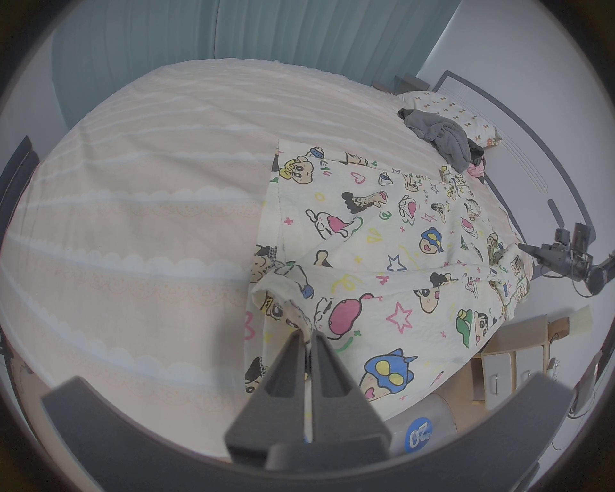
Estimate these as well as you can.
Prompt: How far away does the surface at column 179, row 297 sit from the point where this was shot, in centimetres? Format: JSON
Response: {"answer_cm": 10.3}

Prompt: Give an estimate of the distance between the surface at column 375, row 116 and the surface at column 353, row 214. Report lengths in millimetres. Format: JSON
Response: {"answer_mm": 466}

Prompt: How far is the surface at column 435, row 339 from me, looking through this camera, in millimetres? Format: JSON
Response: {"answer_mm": 109}

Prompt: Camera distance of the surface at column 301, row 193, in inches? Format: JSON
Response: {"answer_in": 6.7}

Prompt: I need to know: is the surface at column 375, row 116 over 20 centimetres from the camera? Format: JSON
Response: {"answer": true}

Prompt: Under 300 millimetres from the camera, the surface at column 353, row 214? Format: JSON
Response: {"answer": true}

